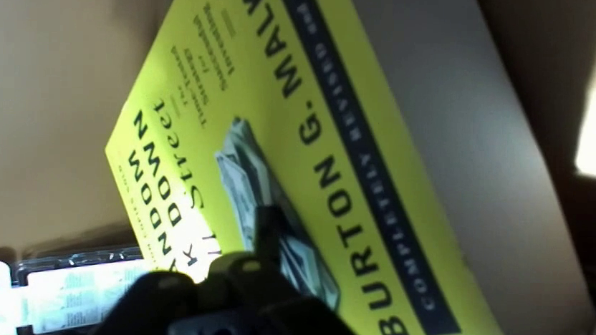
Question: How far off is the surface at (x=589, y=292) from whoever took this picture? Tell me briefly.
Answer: Roughly 12.6 centimetres.

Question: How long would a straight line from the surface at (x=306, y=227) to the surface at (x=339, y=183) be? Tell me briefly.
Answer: Straight line: 2.2 centimetres.

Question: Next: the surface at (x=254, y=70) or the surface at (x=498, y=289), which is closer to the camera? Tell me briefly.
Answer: The surface at (x=498, y=289).

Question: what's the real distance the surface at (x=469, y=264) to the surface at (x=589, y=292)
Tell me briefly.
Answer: About 3.8 centimetres, straight-line.

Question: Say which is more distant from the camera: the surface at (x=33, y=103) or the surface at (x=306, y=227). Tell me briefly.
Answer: The surface at (x=33, y=103), I'd say.

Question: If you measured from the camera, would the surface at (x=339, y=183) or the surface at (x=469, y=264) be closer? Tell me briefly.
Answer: That would be the surface at (x=469, y=264).

